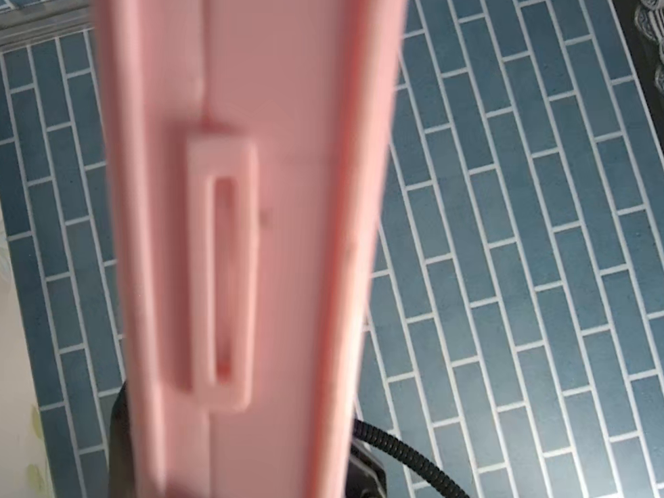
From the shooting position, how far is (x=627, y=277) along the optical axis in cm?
69.5

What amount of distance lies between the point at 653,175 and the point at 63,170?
800 mm

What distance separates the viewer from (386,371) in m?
0.63

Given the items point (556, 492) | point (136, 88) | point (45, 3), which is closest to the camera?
point (136, 88)

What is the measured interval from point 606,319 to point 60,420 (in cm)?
72.6

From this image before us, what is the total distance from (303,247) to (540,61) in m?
0.74

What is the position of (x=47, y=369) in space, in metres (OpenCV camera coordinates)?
(-0.379, 0.151, 0.544)

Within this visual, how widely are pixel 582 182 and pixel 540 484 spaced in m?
0.37

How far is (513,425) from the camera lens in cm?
65.3

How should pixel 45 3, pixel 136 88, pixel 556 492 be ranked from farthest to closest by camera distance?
1. pixel 556 492
2. pixel 45 3
3. pixel 136 88

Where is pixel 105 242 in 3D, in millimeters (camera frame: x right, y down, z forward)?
(-310, -7, 570)

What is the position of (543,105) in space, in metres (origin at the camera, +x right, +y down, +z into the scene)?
(0.278, -0.183, 0.694)

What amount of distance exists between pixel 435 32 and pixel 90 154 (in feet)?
1.66

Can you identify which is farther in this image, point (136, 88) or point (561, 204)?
point (561, 204)

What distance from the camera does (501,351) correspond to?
0.66m

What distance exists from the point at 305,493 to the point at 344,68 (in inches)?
2.08

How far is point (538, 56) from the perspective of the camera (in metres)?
0.70

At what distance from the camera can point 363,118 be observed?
0.167 feet

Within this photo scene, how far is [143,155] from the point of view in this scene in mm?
48

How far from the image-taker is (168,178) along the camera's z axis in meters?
0.05

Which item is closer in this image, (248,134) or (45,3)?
(248,134)

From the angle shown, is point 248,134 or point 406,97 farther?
point 406,97

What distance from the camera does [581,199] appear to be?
69.2 centimetres
